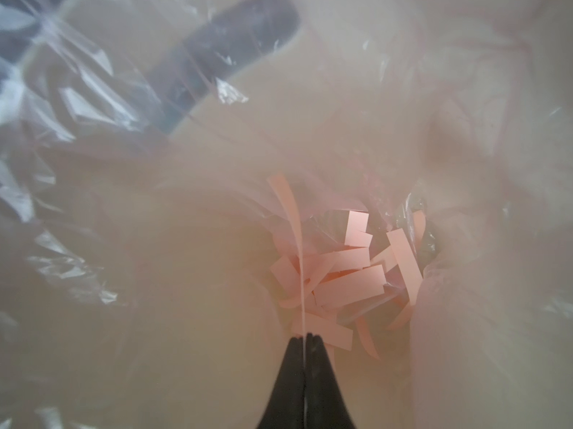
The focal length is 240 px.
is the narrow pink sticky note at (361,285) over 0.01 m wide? Yes
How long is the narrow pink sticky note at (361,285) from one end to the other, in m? 0.075 m
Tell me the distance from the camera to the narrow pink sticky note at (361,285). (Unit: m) 0.254 m
